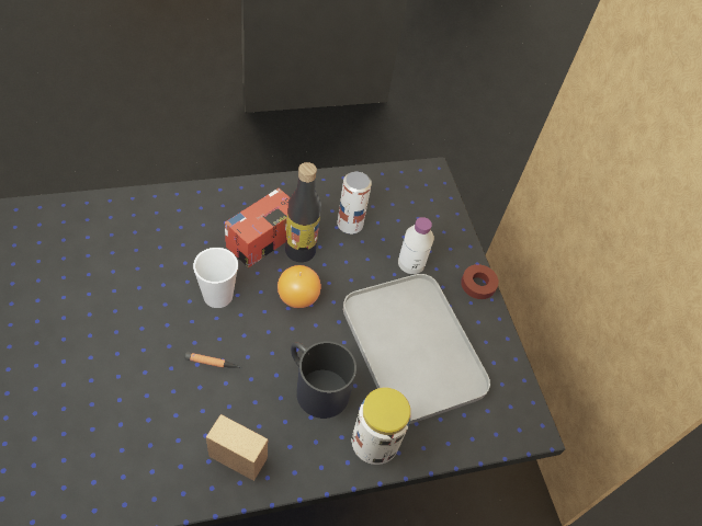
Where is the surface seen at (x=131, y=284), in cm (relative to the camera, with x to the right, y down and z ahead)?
(-40.4, 3.9, 128.7)

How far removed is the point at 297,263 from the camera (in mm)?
1355

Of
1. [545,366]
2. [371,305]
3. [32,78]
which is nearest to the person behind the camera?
[371,305]

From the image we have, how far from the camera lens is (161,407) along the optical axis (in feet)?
3.795

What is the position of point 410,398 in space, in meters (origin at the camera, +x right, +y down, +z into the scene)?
(0.103, 0.234, 1.212)

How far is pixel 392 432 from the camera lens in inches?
40.71

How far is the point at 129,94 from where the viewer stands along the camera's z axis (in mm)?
2440

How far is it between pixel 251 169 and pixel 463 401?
4.360ft

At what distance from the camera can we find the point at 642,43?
3.999 feet

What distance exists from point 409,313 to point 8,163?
5.041ft

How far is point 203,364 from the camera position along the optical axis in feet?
3.969

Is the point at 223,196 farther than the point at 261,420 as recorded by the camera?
Yes

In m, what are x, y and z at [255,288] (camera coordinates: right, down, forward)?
(-0.179, 0.048, 1.311)

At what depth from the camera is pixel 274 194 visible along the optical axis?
1.350m

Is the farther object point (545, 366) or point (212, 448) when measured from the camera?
point (545, 366)

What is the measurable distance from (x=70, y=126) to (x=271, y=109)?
2.196 feet

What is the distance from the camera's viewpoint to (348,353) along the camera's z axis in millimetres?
1143

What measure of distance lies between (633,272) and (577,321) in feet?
0.810

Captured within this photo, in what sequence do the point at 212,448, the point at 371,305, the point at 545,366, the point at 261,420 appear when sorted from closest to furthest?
the point at 212,448, the point at 261,420, the point at 371,305, the point at 545,366

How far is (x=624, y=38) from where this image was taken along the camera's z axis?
1264mm

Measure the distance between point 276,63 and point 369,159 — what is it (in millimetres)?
439

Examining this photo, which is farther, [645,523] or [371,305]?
[645,523]

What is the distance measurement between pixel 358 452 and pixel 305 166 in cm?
48.2
